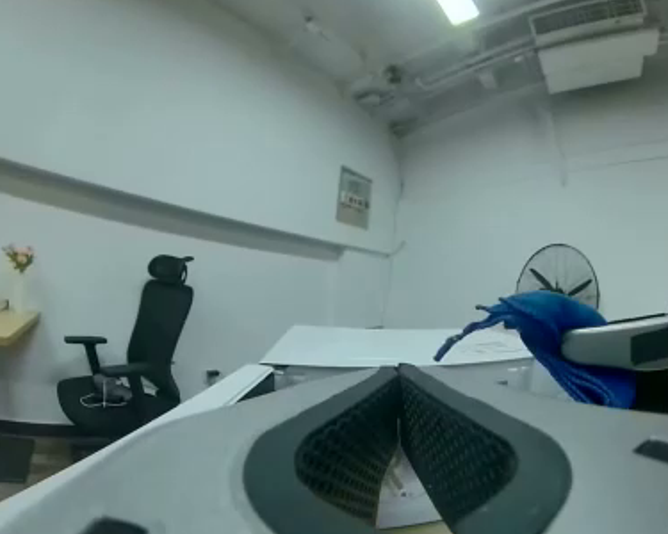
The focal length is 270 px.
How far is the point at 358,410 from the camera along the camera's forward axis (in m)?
0.085

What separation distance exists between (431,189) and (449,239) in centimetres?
61.0

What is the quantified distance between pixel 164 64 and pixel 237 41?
0.626m

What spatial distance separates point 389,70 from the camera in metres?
1.881

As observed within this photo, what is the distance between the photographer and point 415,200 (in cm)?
281.0

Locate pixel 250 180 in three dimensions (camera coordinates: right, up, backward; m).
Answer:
(-0.619, 0.610, -1.894)

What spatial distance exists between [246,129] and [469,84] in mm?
2227

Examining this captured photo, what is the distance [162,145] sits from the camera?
4.903 feet

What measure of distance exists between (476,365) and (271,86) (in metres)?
2.369

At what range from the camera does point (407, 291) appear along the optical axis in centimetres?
275.9

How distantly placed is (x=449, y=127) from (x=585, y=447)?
126.19 inches

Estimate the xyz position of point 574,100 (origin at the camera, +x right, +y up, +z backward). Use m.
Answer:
(2.129, 1.491, -1.546)

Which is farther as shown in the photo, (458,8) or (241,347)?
(241,347)

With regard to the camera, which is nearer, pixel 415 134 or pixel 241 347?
pixel 241 347

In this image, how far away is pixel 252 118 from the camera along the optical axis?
72.75 inches

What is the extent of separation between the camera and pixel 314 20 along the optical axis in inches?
63.00

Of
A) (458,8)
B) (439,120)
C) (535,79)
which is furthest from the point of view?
(439,120)

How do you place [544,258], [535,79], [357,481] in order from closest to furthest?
[357,481] → [544,258] → [535,79]

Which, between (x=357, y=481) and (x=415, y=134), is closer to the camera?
(x=357, y=481)

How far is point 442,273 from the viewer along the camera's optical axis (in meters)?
2.477

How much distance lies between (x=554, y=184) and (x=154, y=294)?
302.7 cm

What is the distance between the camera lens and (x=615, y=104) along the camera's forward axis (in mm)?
1270

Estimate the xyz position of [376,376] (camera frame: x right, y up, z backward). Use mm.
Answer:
(16, -44, -103)
